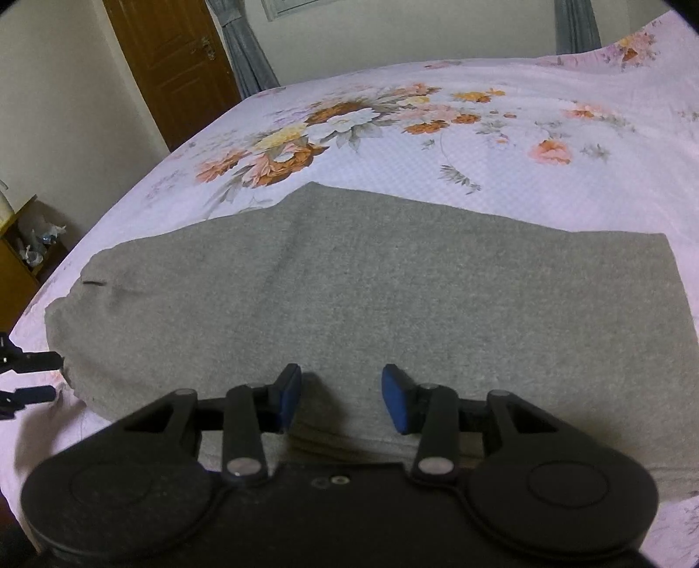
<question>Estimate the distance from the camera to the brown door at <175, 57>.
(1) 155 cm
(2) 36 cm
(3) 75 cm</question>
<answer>(1) 155 cm</answer>
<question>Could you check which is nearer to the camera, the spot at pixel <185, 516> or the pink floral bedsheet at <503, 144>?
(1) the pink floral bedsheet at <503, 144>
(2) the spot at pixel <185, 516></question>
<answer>(2) the spot at pixel <185, 516></answer>
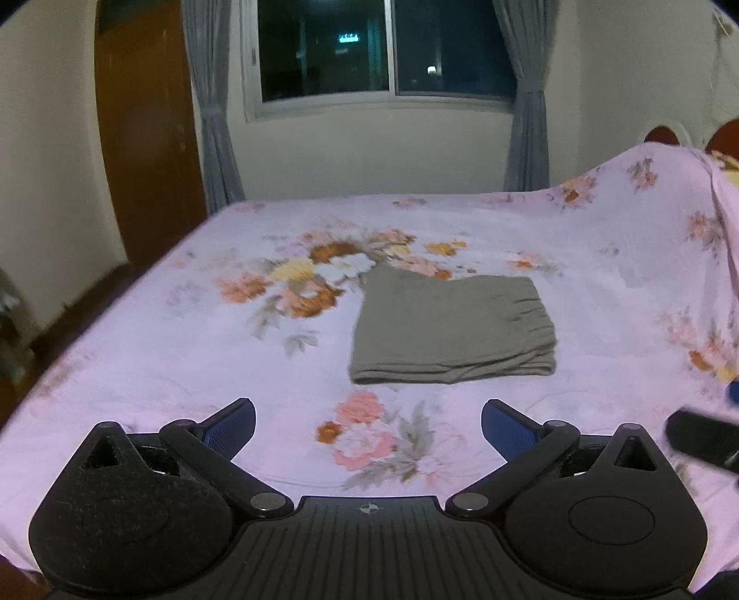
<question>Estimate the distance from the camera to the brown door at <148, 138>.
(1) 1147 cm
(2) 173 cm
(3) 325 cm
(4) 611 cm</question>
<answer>(2) 173 cm</answer>
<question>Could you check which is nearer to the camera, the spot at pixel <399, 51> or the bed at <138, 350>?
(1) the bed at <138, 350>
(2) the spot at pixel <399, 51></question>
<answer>(1) the bed at <138, 350></answer>
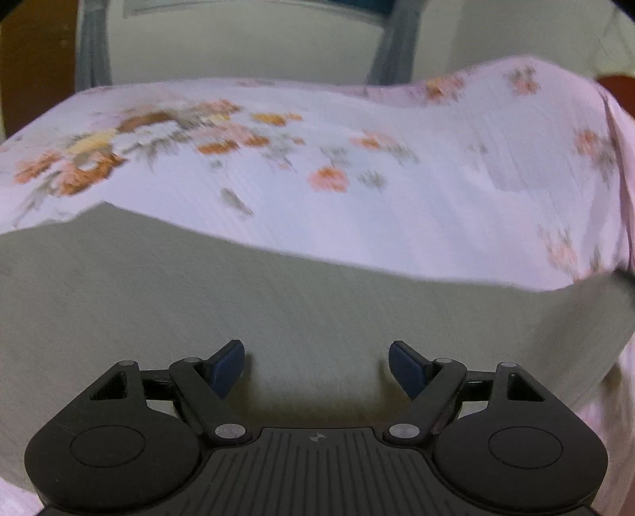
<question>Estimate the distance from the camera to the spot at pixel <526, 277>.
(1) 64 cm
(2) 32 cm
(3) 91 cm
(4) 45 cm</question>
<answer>(2) 32 cm</answer>
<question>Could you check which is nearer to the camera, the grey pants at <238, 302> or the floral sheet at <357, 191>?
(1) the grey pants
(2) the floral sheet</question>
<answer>(1) the grey pants</answer>
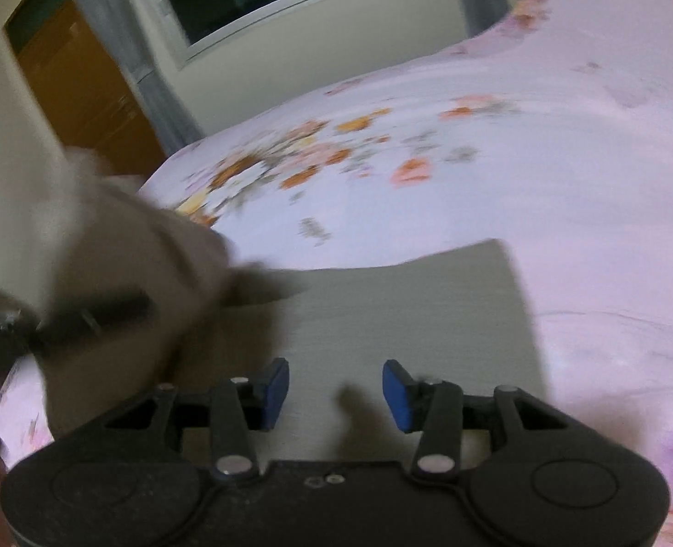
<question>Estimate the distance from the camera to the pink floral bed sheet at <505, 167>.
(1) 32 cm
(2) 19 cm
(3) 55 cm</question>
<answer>(1) 32 cm</answer>
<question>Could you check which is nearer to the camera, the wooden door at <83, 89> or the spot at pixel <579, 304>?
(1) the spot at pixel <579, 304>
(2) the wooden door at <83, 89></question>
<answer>(1) the spot at pixel <579, 304></answer>
